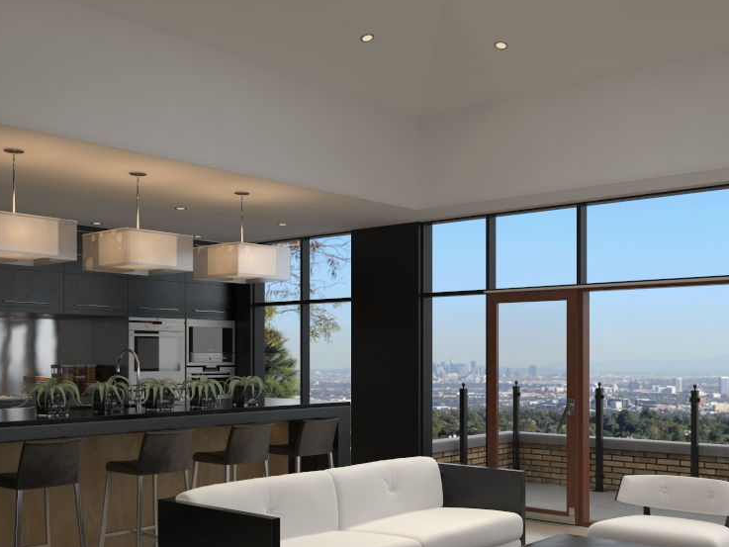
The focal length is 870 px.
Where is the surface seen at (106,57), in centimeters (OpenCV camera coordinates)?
(-159, -132, 561)

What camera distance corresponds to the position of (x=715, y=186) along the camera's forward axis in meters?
6.64

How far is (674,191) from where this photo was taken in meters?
6.85

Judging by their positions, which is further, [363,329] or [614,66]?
[363,329]

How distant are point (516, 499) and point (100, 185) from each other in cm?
394

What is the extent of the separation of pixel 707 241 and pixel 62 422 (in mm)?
4816

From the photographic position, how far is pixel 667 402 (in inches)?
340

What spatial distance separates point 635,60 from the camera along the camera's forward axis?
6458 mm

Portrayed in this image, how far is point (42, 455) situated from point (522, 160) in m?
4.28

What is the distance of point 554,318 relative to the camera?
24.4 ft

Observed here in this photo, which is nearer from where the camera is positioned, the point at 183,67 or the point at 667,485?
the point at 667,485

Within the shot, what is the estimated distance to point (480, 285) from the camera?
8069mm

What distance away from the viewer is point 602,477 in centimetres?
901

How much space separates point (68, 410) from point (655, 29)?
4625 millimetres

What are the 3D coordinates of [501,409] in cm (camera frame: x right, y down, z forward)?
(122, 121, 772)

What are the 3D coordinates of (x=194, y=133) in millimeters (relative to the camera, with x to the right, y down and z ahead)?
(-1146, -940, 6068)

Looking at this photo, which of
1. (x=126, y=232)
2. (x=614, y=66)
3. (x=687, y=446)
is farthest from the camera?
(x=687, y=446)

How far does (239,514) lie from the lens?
3.75 m

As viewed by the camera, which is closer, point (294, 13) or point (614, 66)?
point (294, 13)

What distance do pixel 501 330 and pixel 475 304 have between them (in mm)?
440

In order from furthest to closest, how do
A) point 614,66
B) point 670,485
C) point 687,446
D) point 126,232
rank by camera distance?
1. point 687,446
2. point 614,66
3. point 126,232
4. point 670,485

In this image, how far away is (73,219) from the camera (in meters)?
8.47

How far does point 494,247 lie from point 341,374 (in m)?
2.25
